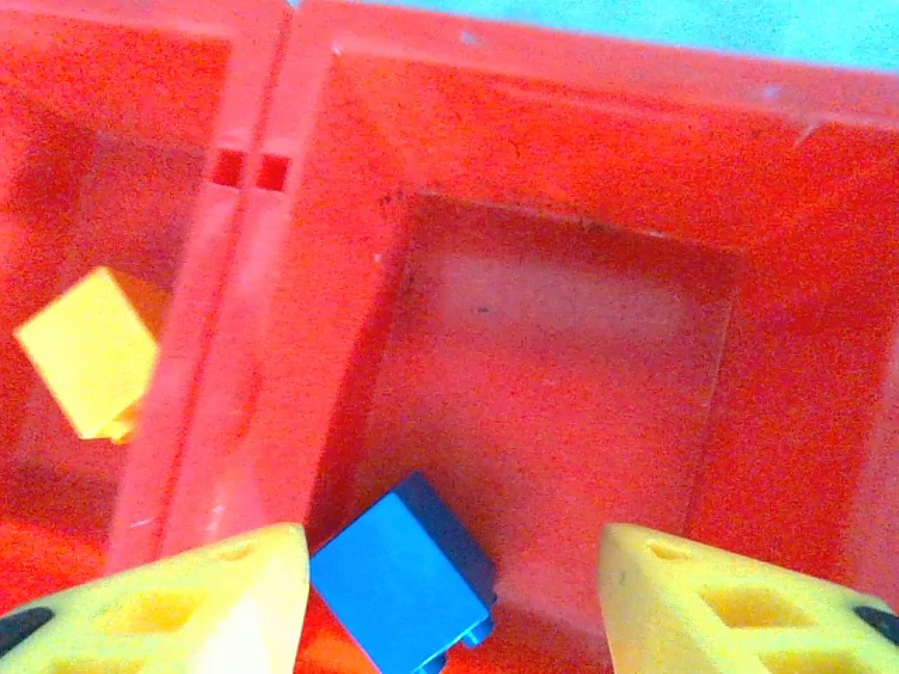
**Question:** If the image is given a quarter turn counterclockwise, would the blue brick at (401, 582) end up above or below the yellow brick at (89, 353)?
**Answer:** Above.

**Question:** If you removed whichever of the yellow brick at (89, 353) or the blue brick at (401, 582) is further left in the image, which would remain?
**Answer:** The blue brick.

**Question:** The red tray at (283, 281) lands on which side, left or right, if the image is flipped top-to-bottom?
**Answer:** Left.

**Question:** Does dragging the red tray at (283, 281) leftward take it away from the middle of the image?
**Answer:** Yes.

